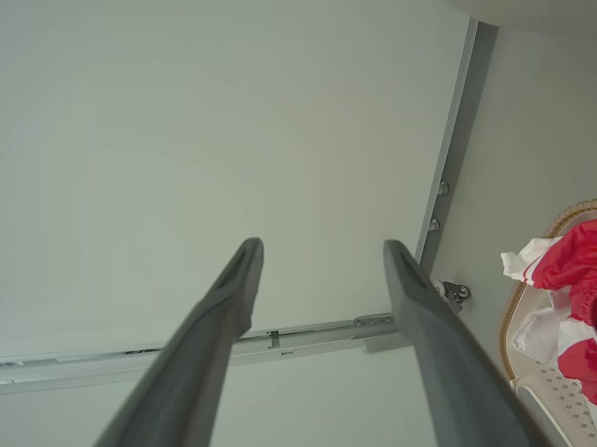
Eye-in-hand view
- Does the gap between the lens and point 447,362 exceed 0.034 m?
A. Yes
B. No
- A. Yes
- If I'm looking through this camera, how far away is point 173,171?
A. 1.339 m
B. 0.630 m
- B. 0.630 m
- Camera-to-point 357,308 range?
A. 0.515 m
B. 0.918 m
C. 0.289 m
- B. 0.918 m
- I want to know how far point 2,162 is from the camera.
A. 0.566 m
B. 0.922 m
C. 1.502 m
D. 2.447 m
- A. 0.566 m
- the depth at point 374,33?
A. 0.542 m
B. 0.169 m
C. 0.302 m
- A. 0.542 m
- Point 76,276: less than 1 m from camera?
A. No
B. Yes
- B. Yes
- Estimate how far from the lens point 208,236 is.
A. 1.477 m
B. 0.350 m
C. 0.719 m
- C. 0.719 m
